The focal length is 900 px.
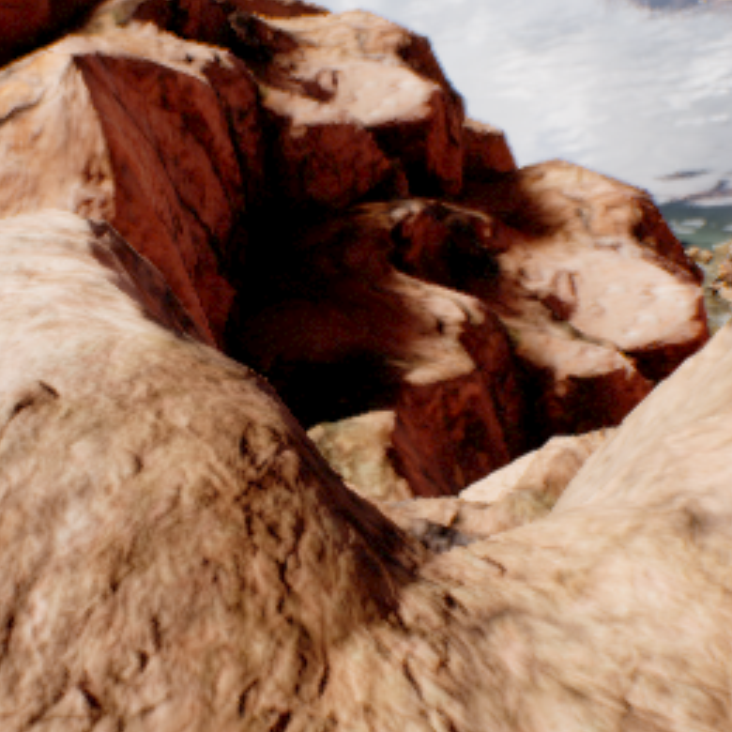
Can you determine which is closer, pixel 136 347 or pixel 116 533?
pixel 116 533

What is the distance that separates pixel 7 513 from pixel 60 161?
27673 mm

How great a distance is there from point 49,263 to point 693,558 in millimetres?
1827

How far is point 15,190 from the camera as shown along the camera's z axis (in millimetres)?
27603

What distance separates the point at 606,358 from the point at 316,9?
39.5m

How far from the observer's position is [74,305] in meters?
2.15

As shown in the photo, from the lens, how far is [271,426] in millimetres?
1816

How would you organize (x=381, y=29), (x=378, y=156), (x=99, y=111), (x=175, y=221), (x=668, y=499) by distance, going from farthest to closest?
1. (x=381, y=29)
2. (x=378, y=156)
3. (x=175, y=221)
4. (x=99, y=111)
5. (x=668, y=499)

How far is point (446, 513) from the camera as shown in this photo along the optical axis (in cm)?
594

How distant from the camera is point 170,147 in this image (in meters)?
33.0

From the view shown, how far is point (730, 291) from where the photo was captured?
69.0m

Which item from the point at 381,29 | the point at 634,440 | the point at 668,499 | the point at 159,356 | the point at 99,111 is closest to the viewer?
the point at 159,356

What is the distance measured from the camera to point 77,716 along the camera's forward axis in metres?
1.25

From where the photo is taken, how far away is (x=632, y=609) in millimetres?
1873

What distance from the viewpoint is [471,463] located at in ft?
101

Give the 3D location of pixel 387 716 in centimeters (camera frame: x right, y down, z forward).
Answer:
(2, 53, 136)

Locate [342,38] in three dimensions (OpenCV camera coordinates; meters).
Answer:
(-1.68, -18.03, 50.75)

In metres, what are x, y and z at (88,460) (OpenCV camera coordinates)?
(-0.51, 0.17, 1.58)

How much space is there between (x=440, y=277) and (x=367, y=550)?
3823cm

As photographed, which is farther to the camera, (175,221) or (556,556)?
(175,221)

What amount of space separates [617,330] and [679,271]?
5.14m

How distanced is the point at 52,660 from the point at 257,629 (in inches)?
12.8

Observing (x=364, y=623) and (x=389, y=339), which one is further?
(x=389, y=339)
